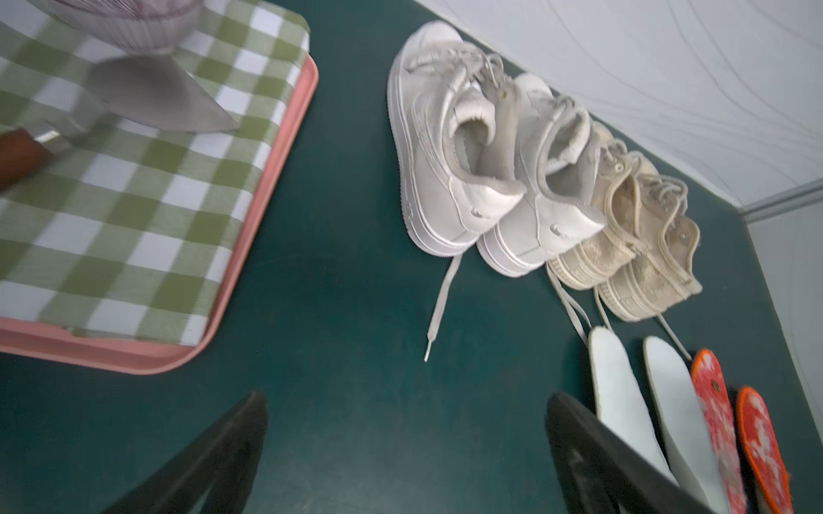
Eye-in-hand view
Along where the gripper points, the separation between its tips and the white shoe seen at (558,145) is 0.23 meters.
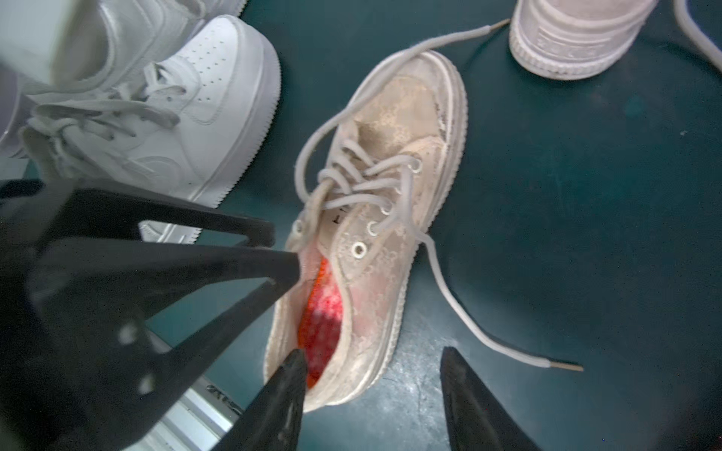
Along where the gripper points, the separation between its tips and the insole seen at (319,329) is 0.06 meters.
